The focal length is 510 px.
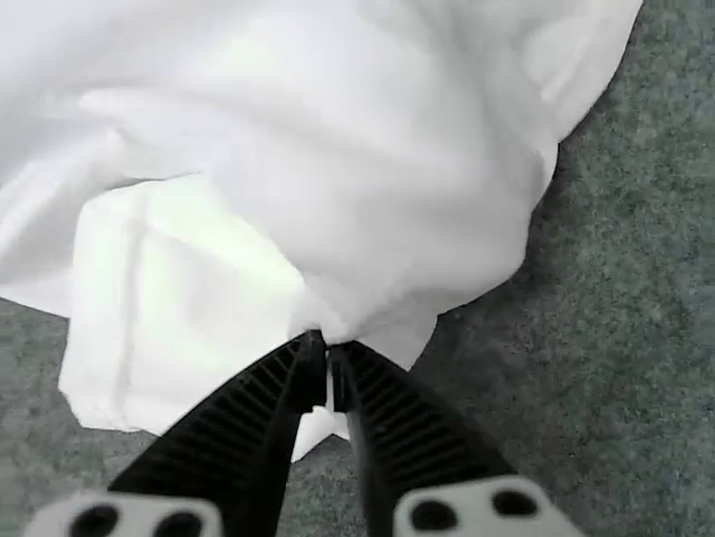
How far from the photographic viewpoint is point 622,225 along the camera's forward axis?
17.5 centimetres

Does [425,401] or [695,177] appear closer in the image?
[425,401]

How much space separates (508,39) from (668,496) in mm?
168

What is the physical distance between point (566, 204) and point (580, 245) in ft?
0.049

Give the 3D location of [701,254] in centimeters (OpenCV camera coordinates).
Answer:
(12.4, -0.3, 17.7)

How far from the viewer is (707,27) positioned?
0.567 ft

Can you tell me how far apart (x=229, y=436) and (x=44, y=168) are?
0.398 ft

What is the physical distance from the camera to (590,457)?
0.589 feet

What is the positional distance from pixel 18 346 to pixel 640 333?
212 millimetres

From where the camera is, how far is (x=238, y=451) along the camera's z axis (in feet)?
0.292

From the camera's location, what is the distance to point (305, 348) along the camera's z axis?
125 mm

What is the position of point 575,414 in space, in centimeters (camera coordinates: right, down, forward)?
(8.1, 5.3, 17.9)

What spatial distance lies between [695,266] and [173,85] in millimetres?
186

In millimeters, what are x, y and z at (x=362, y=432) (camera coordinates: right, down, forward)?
(3, 32, 96)

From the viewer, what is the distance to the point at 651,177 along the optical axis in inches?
6.88

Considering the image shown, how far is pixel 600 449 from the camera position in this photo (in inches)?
7.07

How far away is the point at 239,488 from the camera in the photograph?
8.1 centimetres

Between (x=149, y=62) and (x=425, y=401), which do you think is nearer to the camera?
(x=425, y=401)

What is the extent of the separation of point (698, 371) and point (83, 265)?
215 millimetres

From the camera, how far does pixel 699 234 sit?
17.7cm
